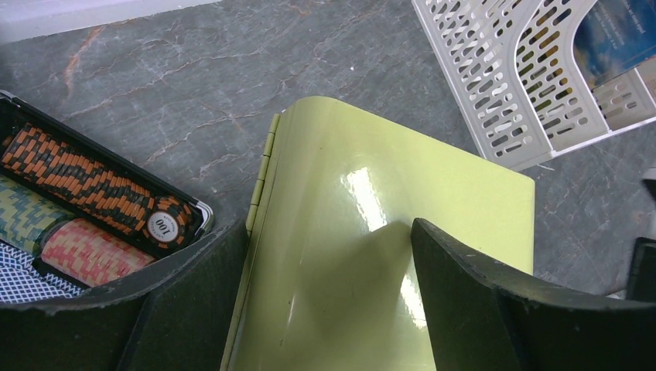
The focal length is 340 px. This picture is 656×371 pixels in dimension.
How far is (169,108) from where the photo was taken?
0.332 metres

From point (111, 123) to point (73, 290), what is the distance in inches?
6.02

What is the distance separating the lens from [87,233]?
0.833 ft

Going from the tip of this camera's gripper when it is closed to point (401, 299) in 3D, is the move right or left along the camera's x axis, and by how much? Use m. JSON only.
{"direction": "right", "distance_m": 0.032}

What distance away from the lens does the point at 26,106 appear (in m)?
0.270

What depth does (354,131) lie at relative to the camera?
15.3 cm

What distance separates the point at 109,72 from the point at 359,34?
273mm

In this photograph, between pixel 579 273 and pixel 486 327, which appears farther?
pixel 579 273

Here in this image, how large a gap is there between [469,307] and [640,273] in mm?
215

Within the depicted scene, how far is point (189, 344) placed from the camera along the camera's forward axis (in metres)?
0.088

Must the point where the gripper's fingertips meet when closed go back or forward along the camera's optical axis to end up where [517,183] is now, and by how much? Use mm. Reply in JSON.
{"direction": "forward", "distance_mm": 37}

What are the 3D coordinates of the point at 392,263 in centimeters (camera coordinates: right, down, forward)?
(2.6, 3.4, 14.8)

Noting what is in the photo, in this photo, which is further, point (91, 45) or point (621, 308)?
point (91, 45)

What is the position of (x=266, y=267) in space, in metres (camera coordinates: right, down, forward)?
(-0.027, 0.032, 0.133)

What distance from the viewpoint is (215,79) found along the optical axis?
0.350m

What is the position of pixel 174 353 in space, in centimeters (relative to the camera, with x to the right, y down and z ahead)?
(-3.8, 4.0, 8.0)

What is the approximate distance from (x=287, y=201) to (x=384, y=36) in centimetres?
34.3

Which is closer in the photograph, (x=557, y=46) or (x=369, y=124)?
(x=369, y=124)

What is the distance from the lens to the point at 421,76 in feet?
1.345

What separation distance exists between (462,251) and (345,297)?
0.056 meters

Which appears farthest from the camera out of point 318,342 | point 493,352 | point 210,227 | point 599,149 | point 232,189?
point 599,149

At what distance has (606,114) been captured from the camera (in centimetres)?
40.9

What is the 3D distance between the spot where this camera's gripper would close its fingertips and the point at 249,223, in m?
0.036

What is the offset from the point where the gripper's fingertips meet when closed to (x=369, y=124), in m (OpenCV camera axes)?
(0.019, -0.048, 0.008)

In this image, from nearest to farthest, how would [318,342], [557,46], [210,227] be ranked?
[318,342]
[210,227]
[557,46]

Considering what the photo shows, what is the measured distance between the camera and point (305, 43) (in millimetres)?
384

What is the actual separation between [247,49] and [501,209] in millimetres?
310
